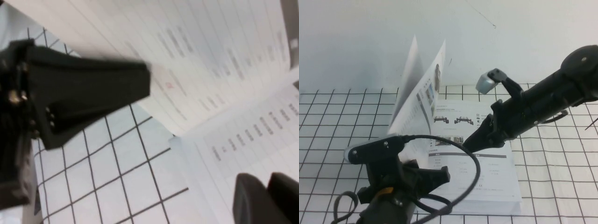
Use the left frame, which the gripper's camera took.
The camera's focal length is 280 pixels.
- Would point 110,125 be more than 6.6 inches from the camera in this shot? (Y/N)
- Y.
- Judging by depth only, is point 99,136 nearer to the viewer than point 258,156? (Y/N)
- N.
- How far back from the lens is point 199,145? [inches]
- From the viewpoint of this photo, point 199,145 is 10.9 inches away.
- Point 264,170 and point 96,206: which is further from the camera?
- Seen from the camera, of point 264,170 and point 96,206 the further one is point 96,206.
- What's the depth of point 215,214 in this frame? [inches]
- From the viewpoint of this photo, point 215,214 is 9.9 inches away.
